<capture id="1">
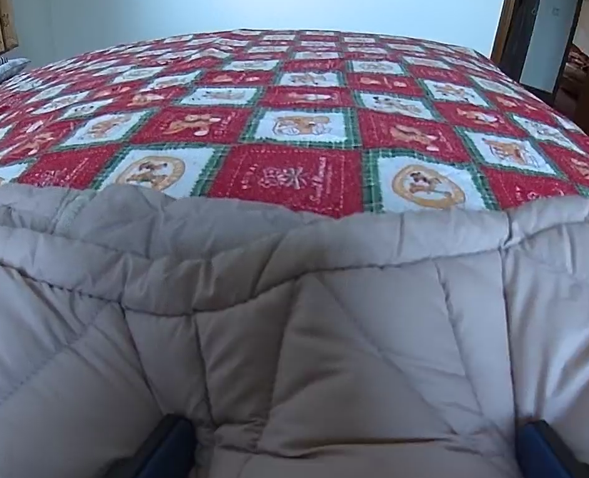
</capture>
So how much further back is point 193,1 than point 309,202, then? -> 1429 millimetres.
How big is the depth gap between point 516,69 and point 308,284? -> 2953 millimetres.
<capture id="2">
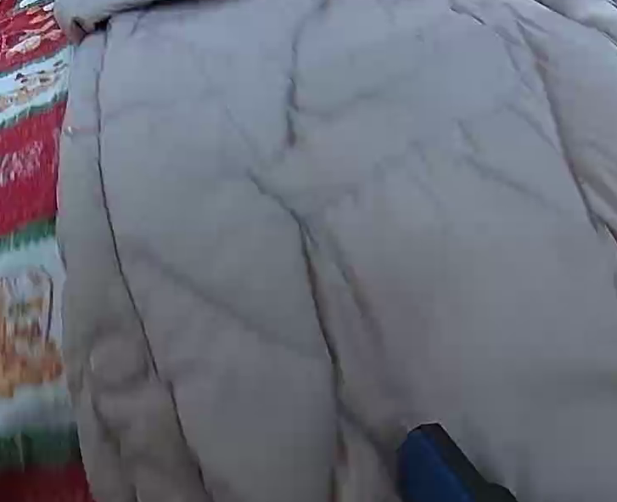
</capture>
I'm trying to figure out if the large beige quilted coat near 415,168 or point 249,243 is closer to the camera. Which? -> Point 249,243.
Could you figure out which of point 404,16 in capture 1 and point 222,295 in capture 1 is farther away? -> Point 404,16 in capture 1.
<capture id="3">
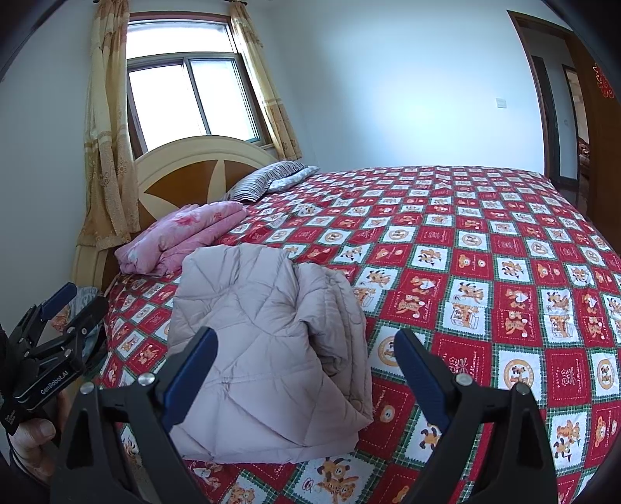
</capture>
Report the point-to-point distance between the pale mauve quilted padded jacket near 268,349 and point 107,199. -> 1190 millimetres.
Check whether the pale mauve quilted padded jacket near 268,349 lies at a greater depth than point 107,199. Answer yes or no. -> No.
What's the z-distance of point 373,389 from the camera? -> 263 millimetres.
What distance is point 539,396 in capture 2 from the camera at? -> 104 millimetres.
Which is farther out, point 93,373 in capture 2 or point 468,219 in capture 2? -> Point 468,219 in capture 2.
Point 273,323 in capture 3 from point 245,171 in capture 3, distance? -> 1652 millimetres.
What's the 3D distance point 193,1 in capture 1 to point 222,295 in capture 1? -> 2054 millimetres.
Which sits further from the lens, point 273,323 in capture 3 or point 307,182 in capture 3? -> Point 307,182 in capture 3.
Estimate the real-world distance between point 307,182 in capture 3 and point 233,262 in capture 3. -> 1264 millimetres.
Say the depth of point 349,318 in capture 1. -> 112 millimetres.
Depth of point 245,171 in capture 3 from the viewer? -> 1645 millimetres.
